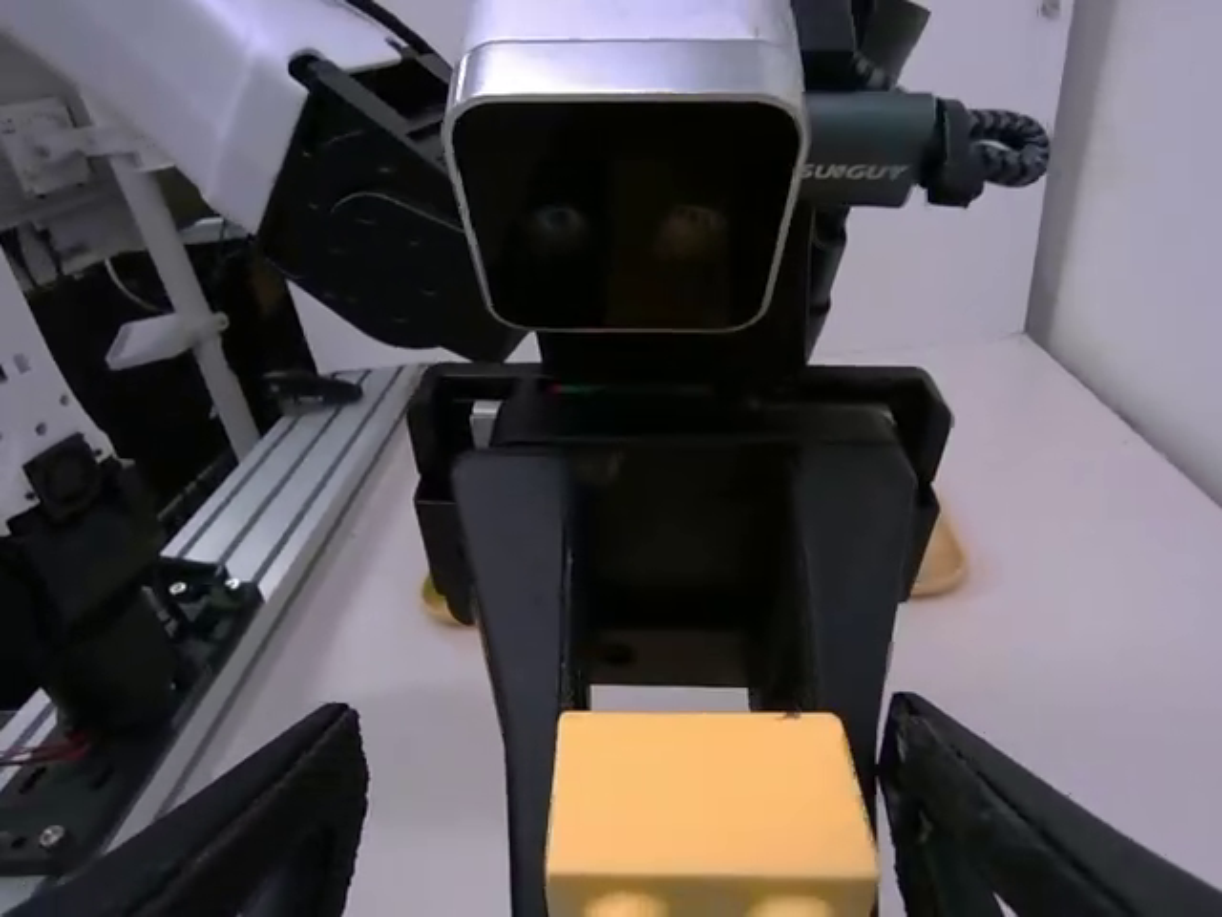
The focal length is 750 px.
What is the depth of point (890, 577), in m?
0.111
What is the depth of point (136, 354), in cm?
114.5
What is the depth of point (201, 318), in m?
1.188
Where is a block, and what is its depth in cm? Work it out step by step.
Location: (711, 812)
Edge pixels: (548, 814), (867, 814)
Size in the image = 867 - 548 = 319 px
Actual size ≈ 3.2 cm
Distance = focal length · actual size / size in the image = 750 · 3.2 / 319 = 7.5 cm
